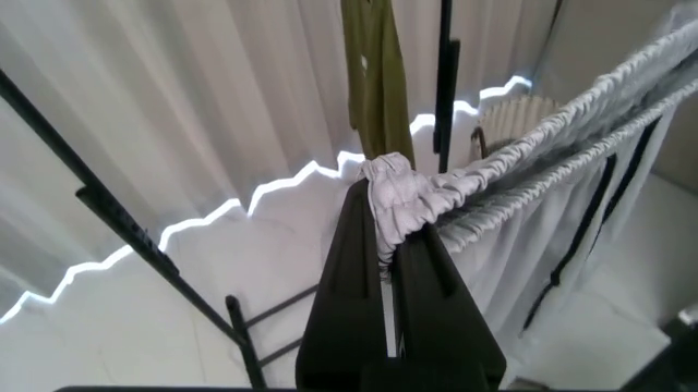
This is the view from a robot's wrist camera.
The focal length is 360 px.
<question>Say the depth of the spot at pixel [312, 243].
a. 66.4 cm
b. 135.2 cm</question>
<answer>b</answer>
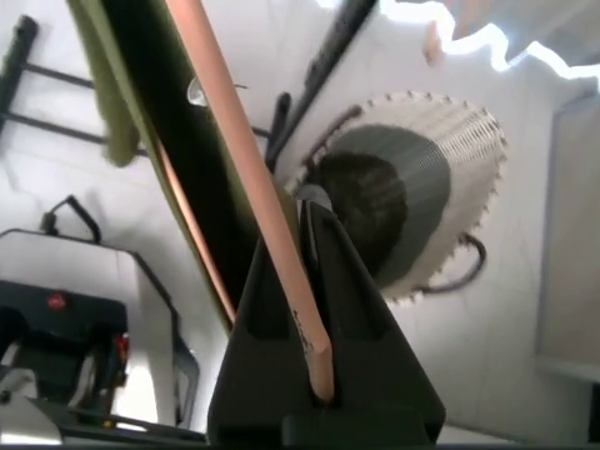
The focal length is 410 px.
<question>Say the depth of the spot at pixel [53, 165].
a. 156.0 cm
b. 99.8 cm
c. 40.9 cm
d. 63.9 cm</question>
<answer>b</answer>
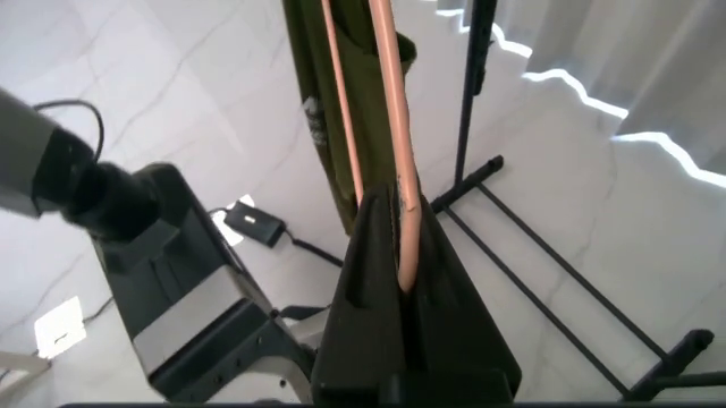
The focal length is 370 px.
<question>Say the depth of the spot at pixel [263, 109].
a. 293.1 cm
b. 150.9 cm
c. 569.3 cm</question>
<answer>b</answer>
